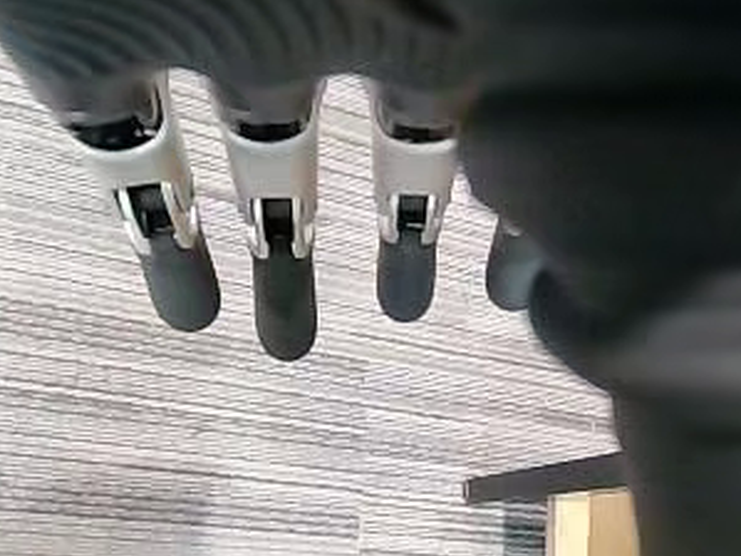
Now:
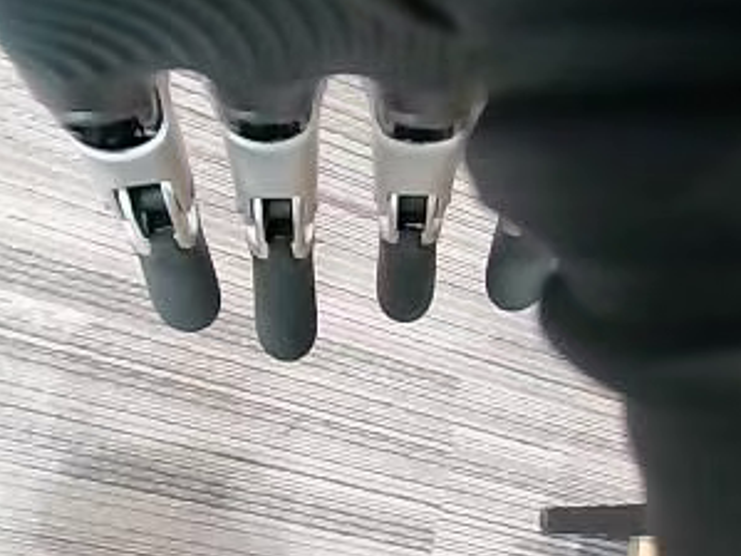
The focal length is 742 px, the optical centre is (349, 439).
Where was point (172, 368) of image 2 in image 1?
[64, 383]
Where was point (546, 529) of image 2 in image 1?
[469, 500]
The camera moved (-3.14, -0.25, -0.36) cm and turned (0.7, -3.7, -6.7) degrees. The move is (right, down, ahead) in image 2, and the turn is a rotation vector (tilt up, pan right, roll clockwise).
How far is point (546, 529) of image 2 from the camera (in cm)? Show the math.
Same point in image 1: (469, 500)
Lens distortion: small
Corrected for the turn = (469, 500) rotated by (-0.7, 3.7, 6.7) degrees = (510, 527)
Disparity in x = 510 - 546 = -36 px
Pixels from centre = 510 - 349 = 161 px
Depth = (focal length · move right - pixels from centre · move ahead) / disparity = (742 · (-3.14) - 161 · (-0.36)) / (-36) = (-2329.88 - (-57.96)) / (-36) = -2271.92 / (-36) = 63.1 cm
